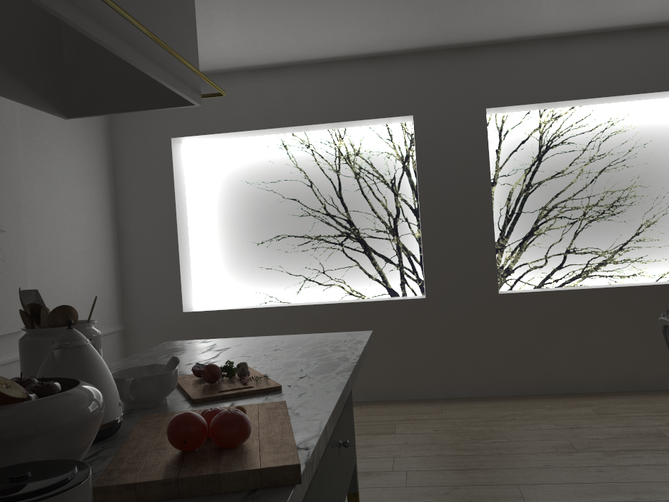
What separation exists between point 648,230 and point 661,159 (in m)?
0.52

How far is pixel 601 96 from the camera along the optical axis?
13.5 ft

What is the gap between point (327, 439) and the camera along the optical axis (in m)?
1.21

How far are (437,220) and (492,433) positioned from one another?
149cm

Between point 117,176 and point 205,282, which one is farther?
point 205,282

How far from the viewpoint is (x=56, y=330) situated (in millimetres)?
1369

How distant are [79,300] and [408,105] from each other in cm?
253

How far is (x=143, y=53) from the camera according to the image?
4.47ft

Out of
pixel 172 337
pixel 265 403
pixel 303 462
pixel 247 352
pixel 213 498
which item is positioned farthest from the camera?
pixel 172 337

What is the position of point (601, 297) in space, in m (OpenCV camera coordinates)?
(1.77, 0.31, 4.13)

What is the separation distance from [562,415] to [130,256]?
3.11 meters

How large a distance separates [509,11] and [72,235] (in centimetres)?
300

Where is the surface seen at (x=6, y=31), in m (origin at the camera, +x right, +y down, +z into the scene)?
(-0.80, -0.54, 1.52)

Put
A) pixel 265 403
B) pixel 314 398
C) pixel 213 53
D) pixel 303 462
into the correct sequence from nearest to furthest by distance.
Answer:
pixel 303 462, pixel 265 403, pixel 314 398, pixel 213 53

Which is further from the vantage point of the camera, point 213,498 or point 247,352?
point 247,352

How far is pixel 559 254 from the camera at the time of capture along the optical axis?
14.9 ft

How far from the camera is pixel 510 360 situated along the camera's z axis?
421cm

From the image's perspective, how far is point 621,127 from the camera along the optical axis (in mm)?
4491

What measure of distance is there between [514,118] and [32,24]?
3655mm

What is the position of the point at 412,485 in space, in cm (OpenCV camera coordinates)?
(34, 103, 275)

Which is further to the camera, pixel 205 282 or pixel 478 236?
pixel 205 282

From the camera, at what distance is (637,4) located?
3.64 m

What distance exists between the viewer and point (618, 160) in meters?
4.50
